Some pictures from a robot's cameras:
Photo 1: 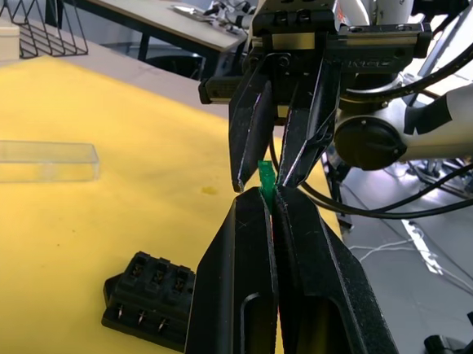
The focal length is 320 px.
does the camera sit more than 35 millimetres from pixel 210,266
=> Yes
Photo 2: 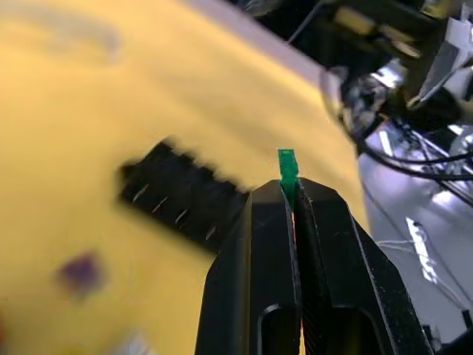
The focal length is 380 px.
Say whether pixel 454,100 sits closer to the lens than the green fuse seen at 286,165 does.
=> No
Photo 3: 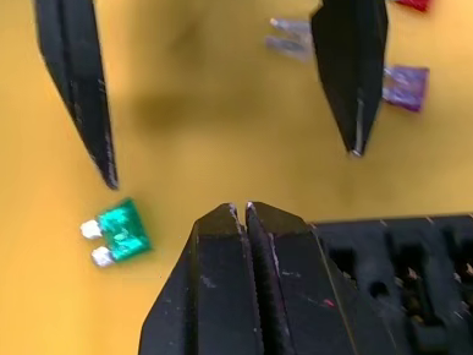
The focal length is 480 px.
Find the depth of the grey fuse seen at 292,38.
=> 186 millimetres
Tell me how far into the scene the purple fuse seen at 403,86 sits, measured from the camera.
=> 177 millimetres
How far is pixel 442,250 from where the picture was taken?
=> 125 millimetres
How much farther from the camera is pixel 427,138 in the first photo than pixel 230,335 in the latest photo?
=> 239 millimetres
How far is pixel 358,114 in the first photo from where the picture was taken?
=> 299 millimetres
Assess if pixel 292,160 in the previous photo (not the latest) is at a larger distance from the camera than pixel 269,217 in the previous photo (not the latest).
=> Yes
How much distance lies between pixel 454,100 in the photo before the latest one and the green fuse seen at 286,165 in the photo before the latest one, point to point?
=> 334 millimetres
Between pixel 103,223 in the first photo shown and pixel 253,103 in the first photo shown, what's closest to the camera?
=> Pixel 253,103 in the first photo shown
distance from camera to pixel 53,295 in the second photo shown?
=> 165 millimetres
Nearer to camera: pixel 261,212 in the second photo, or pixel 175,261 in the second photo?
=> Pixel 261,212 in the second photo
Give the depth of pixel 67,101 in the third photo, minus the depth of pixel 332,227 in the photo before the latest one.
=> 52 millimetres
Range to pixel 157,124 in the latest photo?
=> 166 millimetres
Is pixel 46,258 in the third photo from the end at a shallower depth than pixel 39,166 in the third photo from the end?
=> Yes
